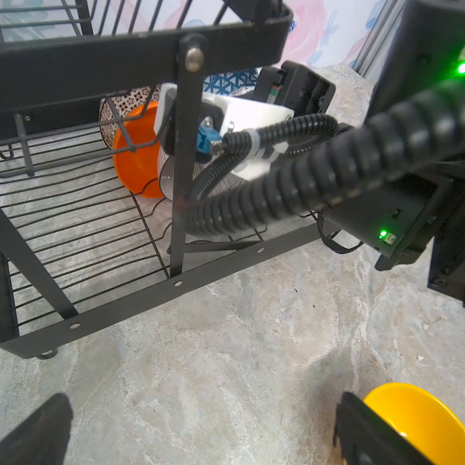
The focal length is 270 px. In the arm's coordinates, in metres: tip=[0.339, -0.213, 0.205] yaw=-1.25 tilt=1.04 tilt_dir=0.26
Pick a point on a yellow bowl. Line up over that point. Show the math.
Yellow bowl: pixel (412, 411)
Where the gripper would land: (179, 428)
Error right in the image: about 0.209 m
Error up in the image: about 0.011 m
Image right, in the arm's axes = (cos(yaw), sin(yaw)) = (cos(-1.25), sin(-1.25)) = (0.315, -0.949)
Image up, in the arm's axes = (-sin(yaw), cos(yaw)) = (0.949, 0.315)
Move = error right * image right + error up * image up = 0.209 * (0.315, -0.949) + 0.011 * (0.949, 0.315) = (0.076, -0.195) m
New position = tip + move = (0.339, -0.213) + (0.076, -0.195) = (0.415, -0.408) m
Distance to move = sqrt(0.076^2 + (-0.195)^2) = 0.209 m
Already lined up (within 0.02 m)? 0.209 >= 0.02, so no
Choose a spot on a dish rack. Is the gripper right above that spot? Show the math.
Dish rack: pixel (86, 251)
Where the gripper would land: (179, 428)
Error right in the image: about -0.119 m
Error up in the image: about 0.169 m
Image right, in the arm's axes = (cos(yaw), sin(yaw)) = (cos(-1.25), sin(-1.25)) = (0.315, -0.949)
Image up, in the arm's axes = (-sin(yaw), cos(yaw)) = (0.949, 0.315)
Move = error right * image right + error up * image up = -0.119 * (0.315, -0.949) + 0.169 * (0.949, 0.315) = (0.123, 0.166) m
New position = tip + move = (0.339, -0.213) + (0.123, 0.166) = (0.462, -0.047) m
Distance to move = sqrt(0.123^2 + 0.166^2) = 0.207 m
Lined up (within 0.02 m)? 0.207 >= 0.02, so no
